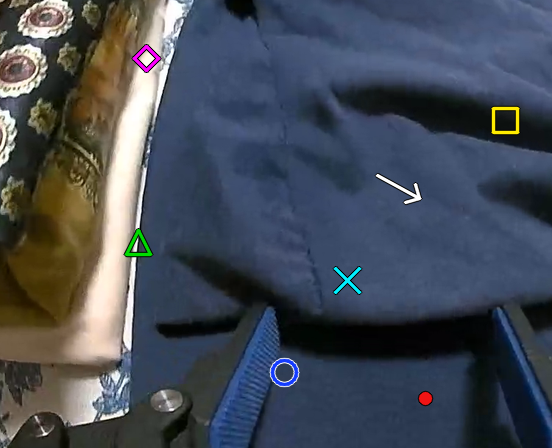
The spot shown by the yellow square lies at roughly 139 mm from the camera.
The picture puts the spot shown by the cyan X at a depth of 118 mm.
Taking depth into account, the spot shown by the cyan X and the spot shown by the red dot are 38 mm apart.
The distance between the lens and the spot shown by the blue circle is 117 mm.
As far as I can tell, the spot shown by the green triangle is 146 mm from the camera.
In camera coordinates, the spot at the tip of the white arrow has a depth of 131 mm.
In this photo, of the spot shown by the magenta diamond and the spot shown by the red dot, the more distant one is the spot shown by the magenta diamond.
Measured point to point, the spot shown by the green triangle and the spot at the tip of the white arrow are 91 mm apart.
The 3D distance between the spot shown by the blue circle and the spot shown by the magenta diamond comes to 138 mm.
